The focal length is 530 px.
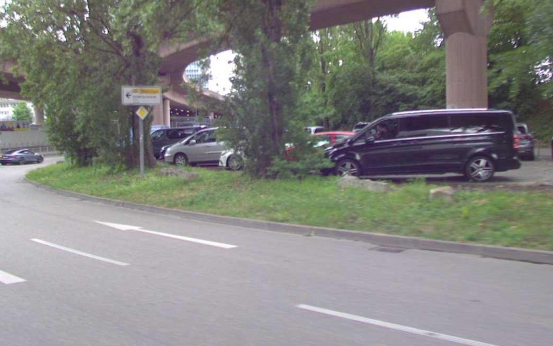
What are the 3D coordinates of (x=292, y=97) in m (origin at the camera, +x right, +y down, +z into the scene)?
(0.42, -1.96, 13.98)

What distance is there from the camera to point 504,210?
9654mm

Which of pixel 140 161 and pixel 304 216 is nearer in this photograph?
pixel 304 216

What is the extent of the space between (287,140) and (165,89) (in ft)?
28.9

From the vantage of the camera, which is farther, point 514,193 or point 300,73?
point 300,73

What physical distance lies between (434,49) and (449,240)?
143 ft

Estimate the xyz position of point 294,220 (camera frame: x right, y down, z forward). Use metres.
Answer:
(0.34, 0.89, 10.36)

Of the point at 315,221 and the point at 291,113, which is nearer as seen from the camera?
the point at 315,221

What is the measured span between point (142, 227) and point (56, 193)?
32.5ft

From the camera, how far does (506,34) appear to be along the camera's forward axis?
1457 inches

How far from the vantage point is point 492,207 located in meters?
10.3

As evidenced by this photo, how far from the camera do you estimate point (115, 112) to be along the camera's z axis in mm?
21980

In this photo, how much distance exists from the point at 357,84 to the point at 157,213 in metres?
40.1

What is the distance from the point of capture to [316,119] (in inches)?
572

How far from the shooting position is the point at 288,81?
13.9 m

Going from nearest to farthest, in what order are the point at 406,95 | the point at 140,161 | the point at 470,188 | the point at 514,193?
the point at 514,193 < the point at 470,188 < the point at 140,161 < the point at 406,95

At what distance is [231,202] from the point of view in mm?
12769

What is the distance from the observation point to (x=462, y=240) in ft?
27.3

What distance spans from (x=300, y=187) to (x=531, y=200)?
17.2ft

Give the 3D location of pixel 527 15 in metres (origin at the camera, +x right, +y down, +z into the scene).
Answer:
(5.19, -3.18, 11.22)

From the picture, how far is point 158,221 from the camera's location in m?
11.5

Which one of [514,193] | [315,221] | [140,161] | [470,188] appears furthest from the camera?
[140,161]

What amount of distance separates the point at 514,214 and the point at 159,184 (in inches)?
424
